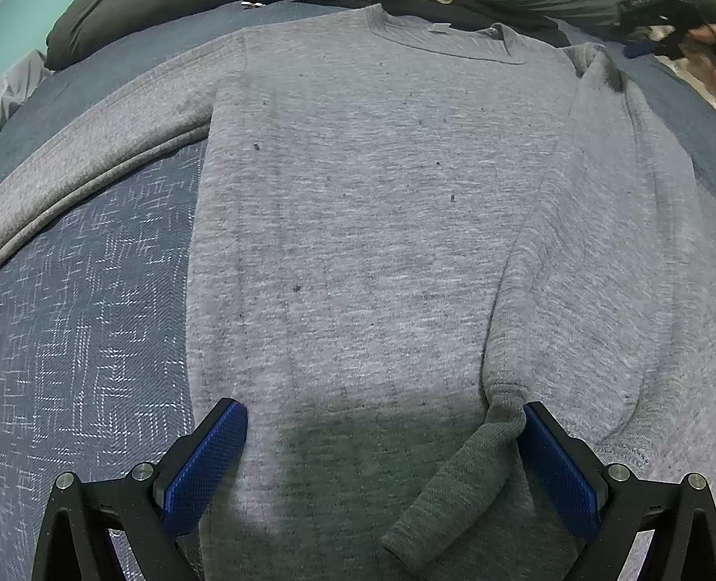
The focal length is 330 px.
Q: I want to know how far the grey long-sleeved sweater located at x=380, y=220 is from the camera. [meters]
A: about 0.149 meters
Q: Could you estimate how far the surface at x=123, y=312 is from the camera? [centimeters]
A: about 12.6 centimeters
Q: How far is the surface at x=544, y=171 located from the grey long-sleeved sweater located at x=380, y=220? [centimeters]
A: about 11.3 centimeters
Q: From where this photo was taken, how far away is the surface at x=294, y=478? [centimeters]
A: about 9.4 centimeters
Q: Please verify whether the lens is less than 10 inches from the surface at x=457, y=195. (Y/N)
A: Y
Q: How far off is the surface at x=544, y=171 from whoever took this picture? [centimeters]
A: about 16.8 centimeters
